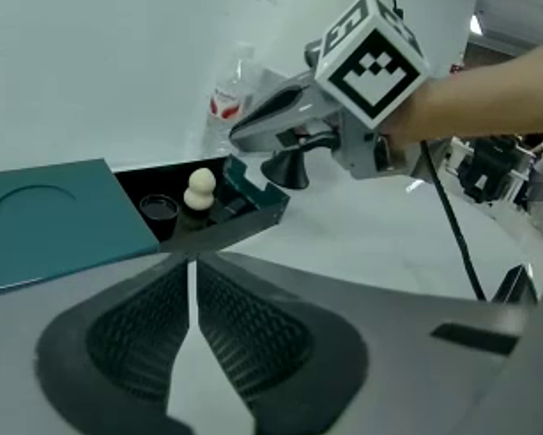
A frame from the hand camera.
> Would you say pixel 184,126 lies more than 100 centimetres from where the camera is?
Nope
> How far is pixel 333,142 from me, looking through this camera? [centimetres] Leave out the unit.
25.0
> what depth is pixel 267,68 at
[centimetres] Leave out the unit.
36.0
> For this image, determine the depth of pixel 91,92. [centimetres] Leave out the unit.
26.8
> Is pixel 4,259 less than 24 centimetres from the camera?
Yep
